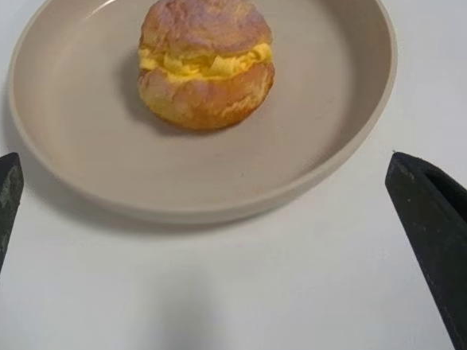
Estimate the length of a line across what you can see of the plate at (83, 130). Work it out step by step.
Physical span ≈ 20.1 cm
Opposite edges: (14, 125), (393, 31)
Apparent span = sqrt((393 - 14)^2 + (125 - 31)^2) = 390 px
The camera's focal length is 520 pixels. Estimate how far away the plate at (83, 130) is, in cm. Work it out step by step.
Depth = focal length * physical span / apparent span = 520 * 20.1 / 390 = 26.8 cm
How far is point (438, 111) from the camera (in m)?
0.271
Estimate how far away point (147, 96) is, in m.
0.274
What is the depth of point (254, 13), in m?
0.259
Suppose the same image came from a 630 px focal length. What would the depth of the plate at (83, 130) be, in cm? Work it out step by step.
Depth = focal length * physical span / apparent span = 630 * 20.1 / 390 = 32.5 cm
